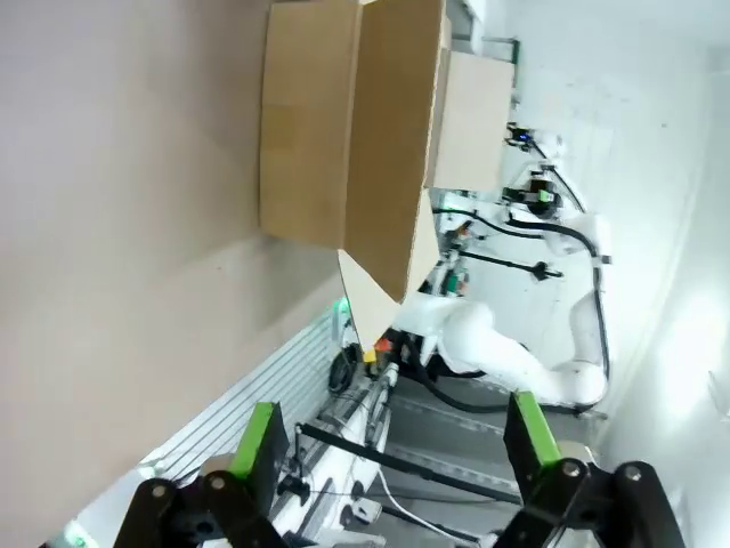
Query: Say whether the box at (302,127) is located less than 6.5 inches from the camera that shot this.
Result: no
Query: Length of the straight line joining the box at (302,127) and the spot at (281,200)? [inches]
Result: 3.2
Query: Depth to the spot at (298,33), please. [inches]
Result: 13.4
Query: Where along the depth axis is the spot at (106,443), counting from the camera? [inches]
Result: 11.6
